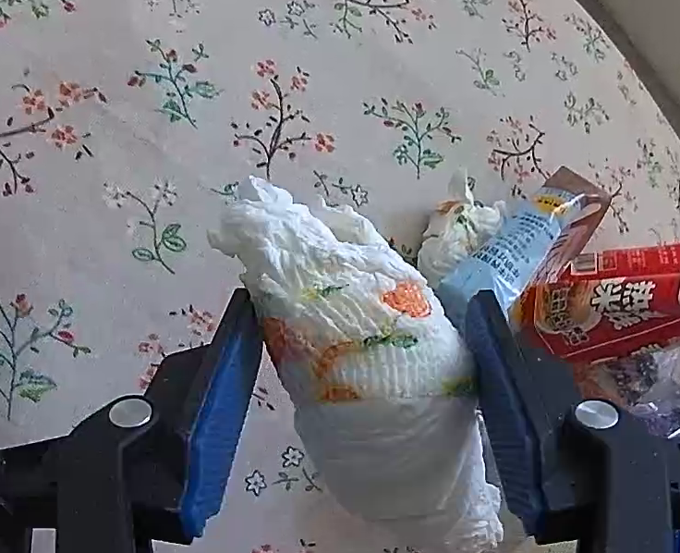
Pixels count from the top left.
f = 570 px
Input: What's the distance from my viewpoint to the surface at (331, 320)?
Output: ~104 mm
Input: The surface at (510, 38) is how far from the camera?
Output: ~346 mm
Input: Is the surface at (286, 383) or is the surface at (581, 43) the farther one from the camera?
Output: the surface at (581, 43)
